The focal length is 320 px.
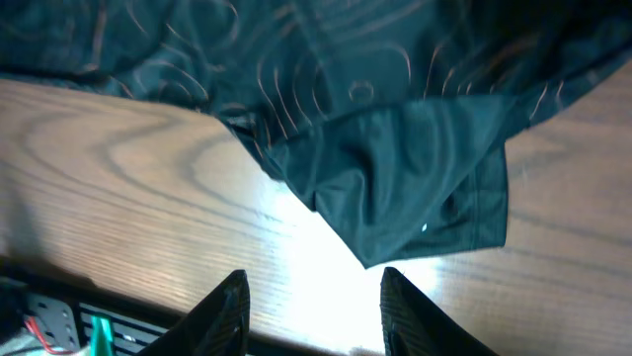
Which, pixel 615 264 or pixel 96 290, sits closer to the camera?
pixel 615 264

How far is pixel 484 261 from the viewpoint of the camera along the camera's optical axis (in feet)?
0.732

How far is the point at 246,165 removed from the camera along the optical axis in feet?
0.855

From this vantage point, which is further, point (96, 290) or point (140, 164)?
point (96, 290)

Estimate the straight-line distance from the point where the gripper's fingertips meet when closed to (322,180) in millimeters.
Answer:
117

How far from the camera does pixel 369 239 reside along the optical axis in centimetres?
21.9

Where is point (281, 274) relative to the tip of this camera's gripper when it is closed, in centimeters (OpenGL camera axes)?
(-2.7, -5.1, -18.5)

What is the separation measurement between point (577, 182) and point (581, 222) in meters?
0.026

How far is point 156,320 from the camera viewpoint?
333 millimetres

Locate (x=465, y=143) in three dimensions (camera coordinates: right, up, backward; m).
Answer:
(0.088, 0.019, -0.184)

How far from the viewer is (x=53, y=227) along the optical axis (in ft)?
1.183

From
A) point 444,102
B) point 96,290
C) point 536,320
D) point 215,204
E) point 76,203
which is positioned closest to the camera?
point 444,102

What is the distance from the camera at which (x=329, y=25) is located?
21.1 cm

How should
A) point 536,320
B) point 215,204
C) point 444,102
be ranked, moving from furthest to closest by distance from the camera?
point 215,204 → point 536,320 → point 444,102

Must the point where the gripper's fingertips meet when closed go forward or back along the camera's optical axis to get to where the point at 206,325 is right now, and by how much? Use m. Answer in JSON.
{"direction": "back", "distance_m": 0.031}

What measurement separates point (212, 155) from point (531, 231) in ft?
0.791

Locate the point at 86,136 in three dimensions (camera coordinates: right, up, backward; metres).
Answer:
(-0.219, 0.038, -0.307)

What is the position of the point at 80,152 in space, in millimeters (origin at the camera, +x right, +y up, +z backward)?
(-231, 23, -315)

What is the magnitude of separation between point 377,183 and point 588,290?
15.5 cm

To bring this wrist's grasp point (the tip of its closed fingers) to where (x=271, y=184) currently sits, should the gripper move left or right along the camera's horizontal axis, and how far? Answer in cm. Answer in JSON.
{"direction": "left", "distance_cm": 3.4}

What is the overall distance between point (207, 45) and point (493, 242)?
0.247 meters

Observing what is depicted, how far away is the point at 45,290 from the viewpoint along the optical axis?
0.366 meters

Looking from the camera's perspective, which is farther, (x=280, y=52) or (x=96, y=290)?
(x=96, y=290)

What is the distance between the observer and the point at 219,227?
28.7 cm

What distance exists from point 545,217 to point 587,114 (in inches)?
2.59

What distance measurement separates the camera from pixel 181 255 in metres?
0.311

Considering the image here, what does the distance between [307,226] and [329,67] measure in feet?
0.402
